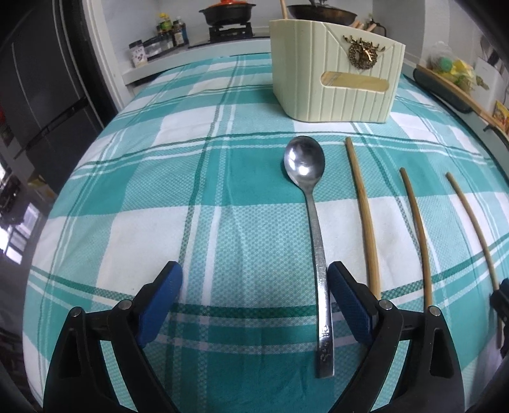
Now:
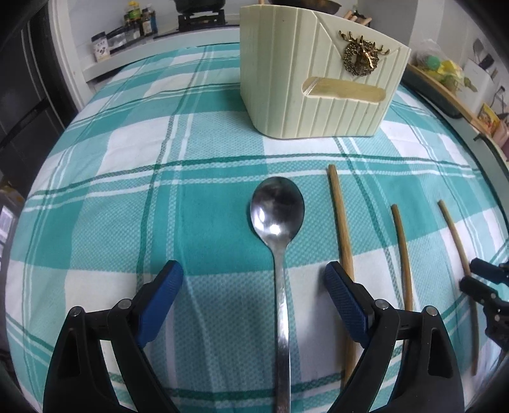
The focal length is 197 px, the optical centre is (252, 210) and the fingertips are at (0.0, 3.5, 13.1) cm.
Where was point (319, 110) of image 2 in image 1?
[335, 98]
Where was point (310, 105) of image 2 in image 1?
[328, 94]
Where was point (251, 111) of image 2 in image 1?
[283, 102]
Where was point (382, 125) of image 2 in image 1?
[393, 115]
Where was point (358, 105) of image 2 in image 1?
[367, 94]
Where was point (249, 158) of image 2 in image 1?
[283, 133]
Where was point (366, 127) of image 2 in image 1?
[377, 114]
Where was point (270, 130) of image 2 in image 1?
[298, 115]
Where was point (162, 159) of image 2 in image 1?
[212, 133]
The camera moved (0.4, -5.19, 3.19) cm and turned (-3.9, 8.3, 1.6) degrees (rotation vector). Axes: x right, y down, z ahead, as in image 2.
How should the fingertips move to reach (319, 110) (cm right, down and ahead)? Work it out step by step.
Match in image 1: (335, 98)
Lens distortion: too large to triangulate
Depth by eye ≈ 15.0 cm
Right of the camera ≈ 5.9 cm
Down from the camera ≈ -8.8 cm
Offset = (right, down, depth) − fingertips = (5.9, -8.8, 15.0) − (0.0, 3.5, 13.1) = (5.9, -12.3, 1.9) cm
Would the fingertips close on that exact spot? no
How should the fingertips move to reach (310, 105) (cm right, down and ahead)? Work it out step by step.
Match in image 1: (328, 94)
Lens distortion: too large to triangulate
Depth by eye ≈ 14.4 cm
Right of the camera ≈ 4.8 cm
Down from the camera ≈ -8.9 cm
Offset = (right, down, depth) − fingertips = (4.8, -8.9, 14.4) − (0.0, 3.5, 13.1) = (4.8, -12.4, 1.3) cm
Would the fingertips close on that exact spot? no
